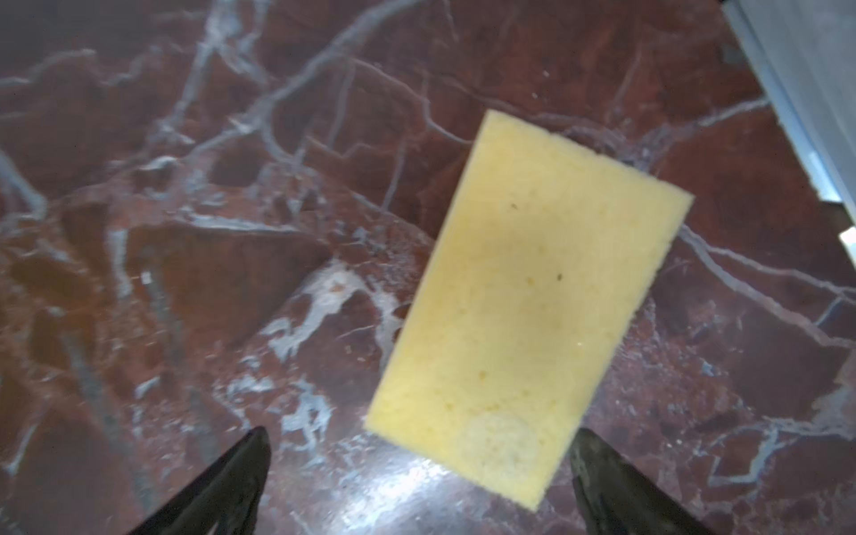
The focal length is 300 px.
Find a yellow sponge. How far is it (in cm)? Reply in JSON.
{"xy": [557, 235], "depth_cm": 10.0}
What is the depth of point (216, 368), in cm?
13.9
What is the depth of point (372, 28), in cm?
11.9
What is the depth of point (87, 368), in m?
0.14
